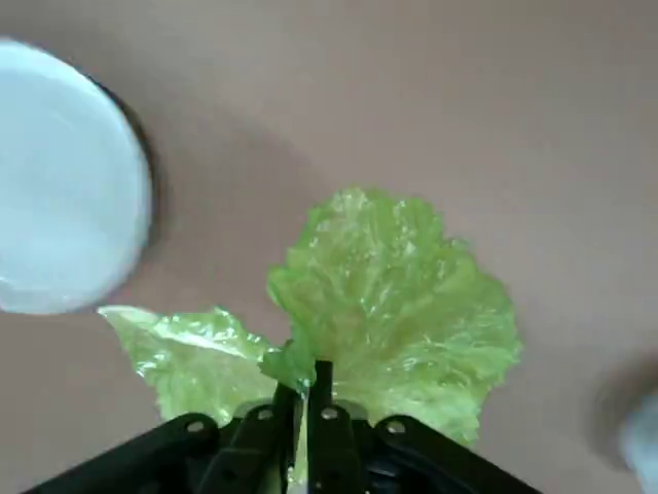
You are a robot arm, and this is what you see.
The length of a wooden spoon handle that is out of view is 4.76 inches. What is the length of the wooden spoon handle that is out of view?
The length of the wooden spoon handle is 4.76 inches.

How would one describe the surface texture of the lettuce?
Crinkled and glossy, with ruffled edges.

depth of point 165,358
I'd say 5.9in.

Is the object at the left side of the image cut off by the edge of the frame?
Yes, the object at the left is only partly visible.

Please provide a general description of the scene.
A black gripper extends from the bottom of the view and holds a piece of leafy green lettuce above a plain brownish surface. A pale, round object is partly visible at the left, and another pale object is cut off at the lower right edge.

